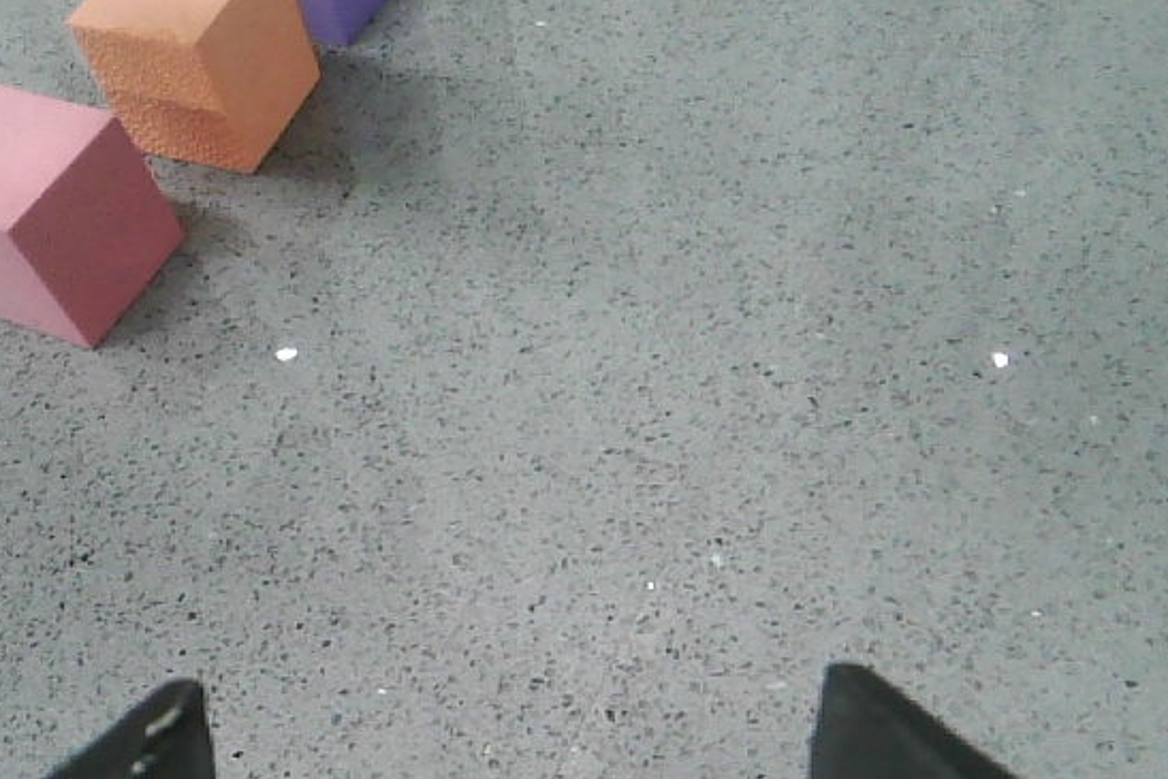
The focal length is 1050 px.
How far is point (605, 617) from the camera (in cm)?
29.9
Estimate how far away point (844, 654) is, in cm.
28.4
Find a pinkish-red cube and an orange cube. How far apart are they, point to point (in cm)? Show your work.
Pinkish-red cube: pixel (35, 214), depth ≈ 34.2 cm
Orange cube: pixel (203, 65), depth ≈ 38.1 cm
Offset in the image plane ≈ 7.6 cm
Depth offset = 38.1 - 34.2 = 3.9 cm
Straight-line distance = √(offset in the image plane² + depth offset²) = √(7.6² + 3.9²) = 8.5 cm
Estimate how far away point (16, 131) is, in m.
0.362
